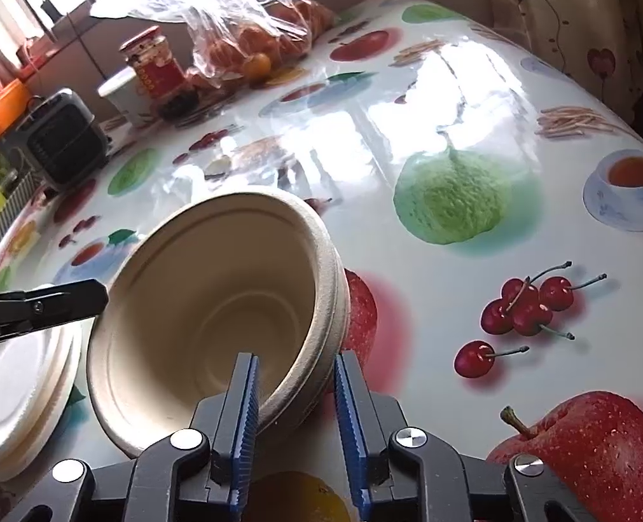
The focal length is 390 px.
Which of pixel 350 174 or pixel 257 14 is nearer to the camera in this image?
pixel 350 174

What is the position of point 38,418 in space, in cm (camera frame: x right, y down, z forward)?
(-19.0, 10.8, 19.9)

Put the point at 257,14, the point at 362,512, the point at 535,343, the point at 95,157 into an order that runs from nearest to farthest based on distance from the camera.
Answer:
the point at 362,512 < the point at 535,343 < the point at 257,14 < the point at 95,157

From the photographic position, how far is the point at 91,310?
0.555 feet

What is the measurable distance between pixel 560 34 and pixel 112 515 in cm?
60.7

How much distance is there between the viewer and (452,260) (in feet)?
0.66

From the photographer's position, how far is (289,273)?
0.19 meters

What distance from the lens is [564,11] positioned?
364mm

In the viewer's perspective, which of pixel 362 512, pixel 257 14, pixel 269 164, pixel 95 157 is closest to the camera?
pixel 362 512

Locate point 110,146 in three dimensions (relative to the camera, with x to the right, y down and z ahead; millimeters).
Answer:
(-343, -190, 559)

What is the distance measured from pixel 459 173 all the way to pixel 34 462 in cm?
36.1

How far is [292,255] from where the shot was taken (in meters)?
0.18

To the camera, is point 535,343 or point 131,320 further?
point 131,320

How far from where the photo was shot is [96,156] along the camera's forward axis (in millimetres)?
513

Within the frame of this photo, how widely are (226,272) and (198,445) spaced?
0.445ft

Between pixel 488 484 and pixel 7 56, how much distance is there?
1.10 m

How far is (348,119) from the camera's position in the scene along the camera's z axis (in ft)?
1.09

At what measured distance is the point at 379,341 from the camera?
0.19 metres

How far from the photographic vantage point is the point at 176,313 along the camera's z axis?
0.20 metres

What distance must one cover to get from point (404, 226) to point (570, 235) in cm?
9.8

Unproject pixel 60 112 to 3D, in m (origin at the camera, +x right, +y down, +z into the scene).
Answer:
(-0.368, -0.215, 0.440)

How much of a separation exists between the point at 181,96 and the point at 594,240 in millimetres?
517

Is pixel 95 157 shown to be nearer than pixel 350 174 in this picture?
No
